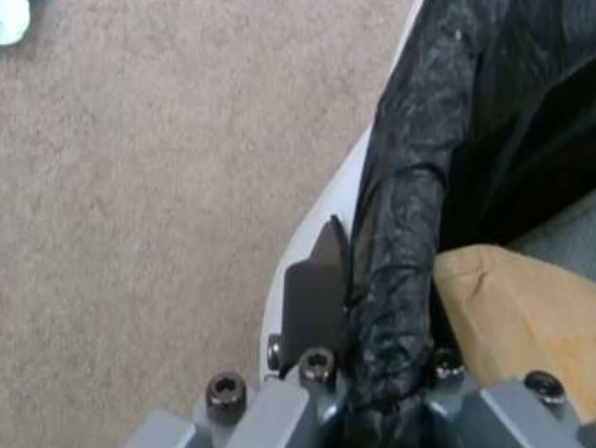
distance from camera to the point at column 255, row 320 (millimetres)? 377 mm
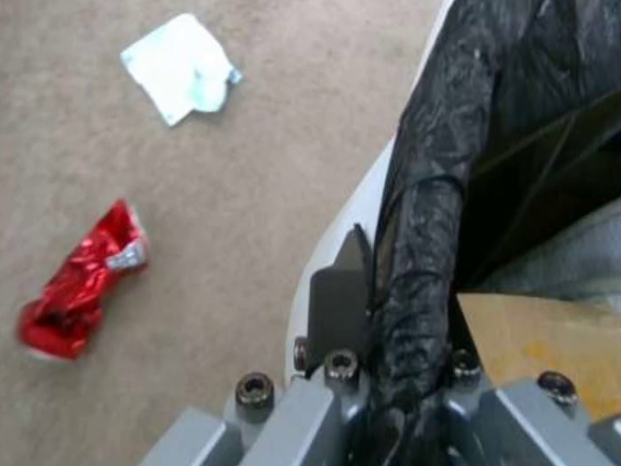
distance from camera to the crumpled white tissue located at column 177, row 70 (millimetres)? 516 mm
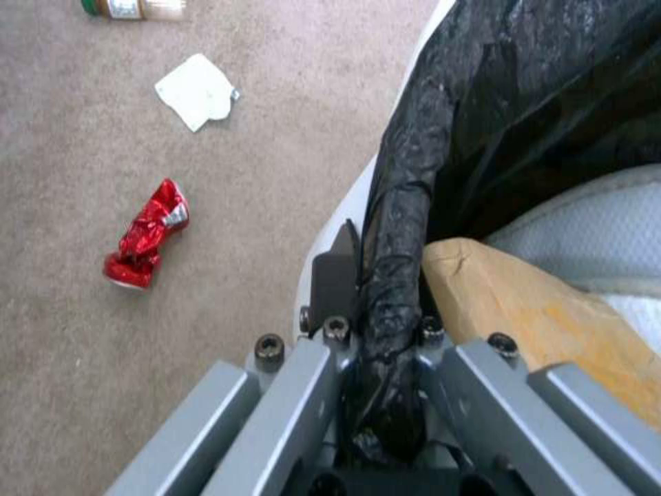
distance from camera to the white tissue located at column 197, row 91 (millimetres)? 552 mm
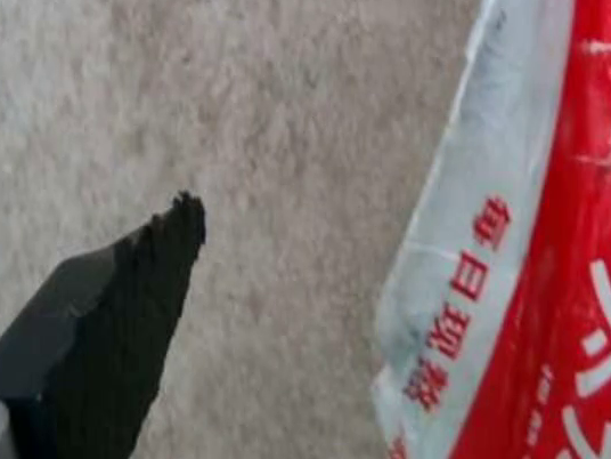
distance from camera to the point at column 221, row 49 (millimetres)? 220 mm
